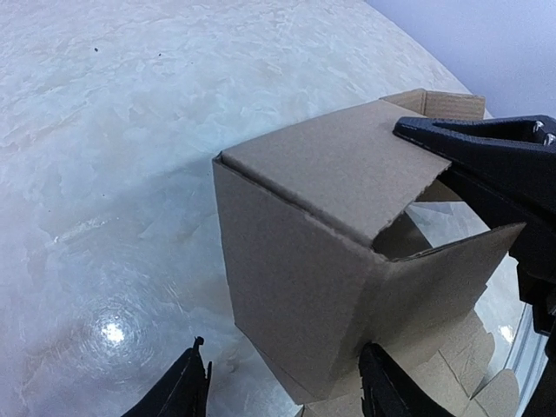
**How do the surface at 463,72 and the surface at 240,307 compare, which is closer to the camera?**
the surface at 240,307

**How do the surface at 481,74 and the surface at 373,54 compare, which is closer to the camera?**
the surface at 373,54

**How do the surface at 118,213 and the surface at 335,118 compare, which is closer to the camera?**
the surface at 335,118

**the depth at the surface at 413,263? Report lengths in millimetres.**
69 mm

